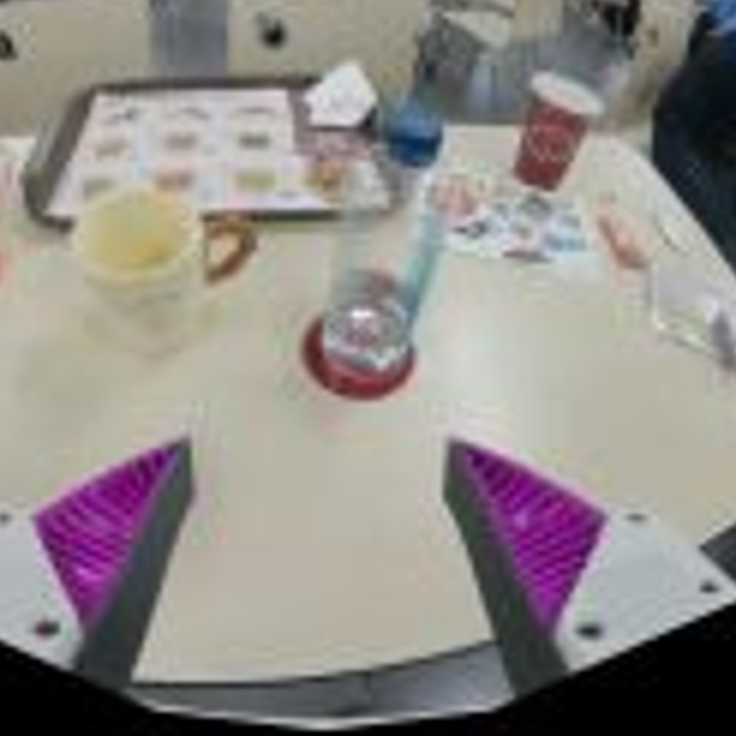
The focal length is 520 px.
What distance separates point 50,451 from the camera, in cm? Round it. 32 cm
Find the depth of point 499,607. Give it in cm. Round it. 10 cm
What's the as-the-crow-flies distance from point 86,56 to point 254,649, in cm? Round it. 85 cm
What's the depth to point 673,182, in cm? Round it. 118 cm
How far back from the lens is point 517,338, in cm? Round it. 46 cm
Is it the case that point 254,649 lies farther from the camera than point 505,140? no
